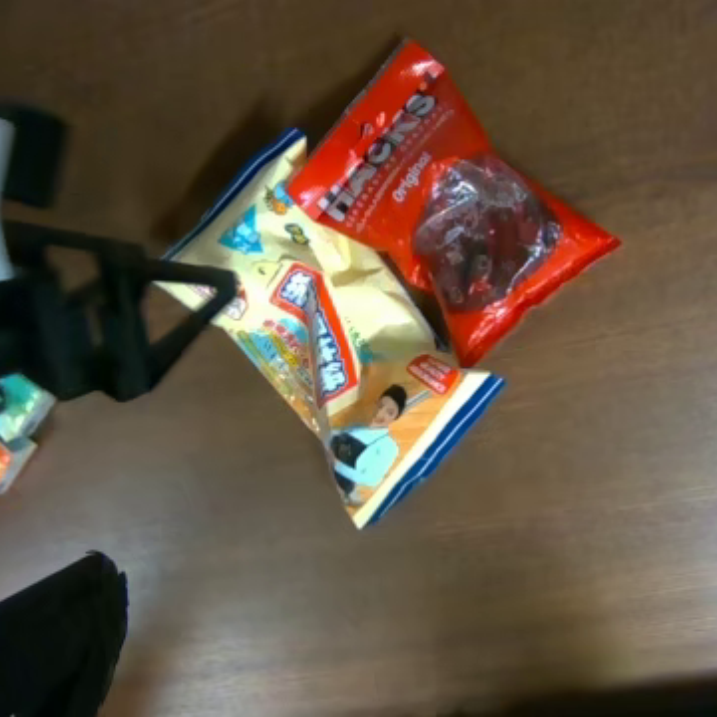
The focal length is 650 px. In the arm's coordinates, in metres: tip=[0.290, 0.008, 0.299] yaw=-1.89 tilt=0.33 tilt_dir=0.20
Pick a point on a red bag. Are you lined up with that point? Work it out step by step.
Red bag: pixel (407, 182)
Spot straight below the gripper: (518, 342)
Error right in the picture ≈ -0.062 m
Error up in the picture ≈ 0.092 m
Picture right, in the arm's axes = (cos(yaw), sin(yaw)) = (cos(-1.89), sin(-1.89)) = (-0.314, -0.949)
Picture up, in the arm's axes = (-sin(yaw), cos(yaw)) = (0.949, -0.314)
Move = error right · picture right + error up · picture up = -0.062 · (-0.314, -0.949) + 0.092 · (0.949, -0.314) = (0.107, 0.030) m
Target = tip + move = (0.290, 0.008) + (0.107, 0.030) = (0.397, 0.038) m
Distance to move = √(0.107² + 0.030²) = 0.111 m
Lined up (within 0.02 m)? 0.111 ≥ 0.02, so no
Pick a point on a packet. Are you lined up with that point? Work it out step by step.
Packet: pixel (327, 327)
Spot straight below the gripper: (518, 342)
Error right in the picture ≈ -0.111 m
Error up in the picture ≈ 0.010 m
Picture right, in the arm's axes = (cos(yaw), sin(yaw)) = (cos(-1.89), sin(-1.89)) = (-0.314, -0.949)
Picture up, in the arm's axes = (-sin(yaw), cos(yaw)) = (0.949, -0.314)
Move = error right · picture right + error up · picture up = -0.111 · (-0.314, -0.949) + 0.010 · (0.949, -0.314) = (0.044, 0.102) m
Target = tip + move = (0.290, 0.008) + (0.044, 0.102) = (0.334, 0.110) m
Distance to move = √(0.044² + 0.102²) = 0.111 m
Lined up (within 0.02 m)? 0.111 ≥ 0.02, so no
